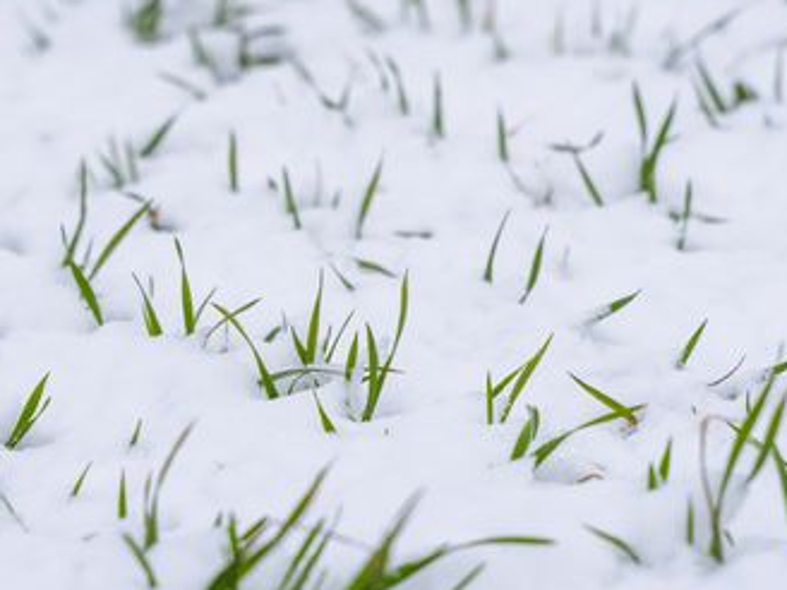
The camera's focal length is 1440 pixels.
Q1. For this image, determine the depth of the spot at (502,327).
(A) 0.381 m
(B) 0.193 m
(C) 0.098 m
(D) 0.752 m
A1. D

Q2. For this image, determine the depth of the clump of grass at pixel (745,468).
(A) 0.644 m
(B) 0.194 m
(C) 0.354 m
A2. A

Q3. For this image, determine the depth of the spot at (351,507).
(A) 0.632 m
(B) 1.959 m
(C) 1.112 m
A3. A

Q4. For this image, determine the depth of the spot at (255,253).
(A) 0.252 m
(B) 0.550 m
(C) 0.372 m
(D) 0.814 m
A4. D

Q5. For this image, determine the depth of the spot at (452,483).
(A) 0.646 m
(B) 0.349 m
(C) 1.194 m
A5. A

